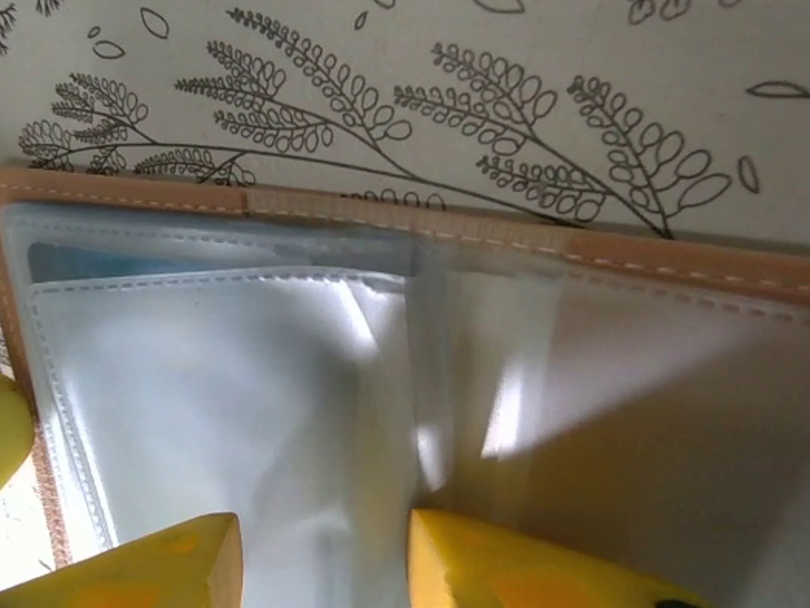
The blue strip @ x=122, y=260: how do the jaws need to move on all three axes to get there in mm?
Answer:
33 mm left, then 37 mm up, then 23 mm forward
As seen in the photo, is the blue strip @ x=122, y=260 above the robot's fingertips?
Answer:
yes
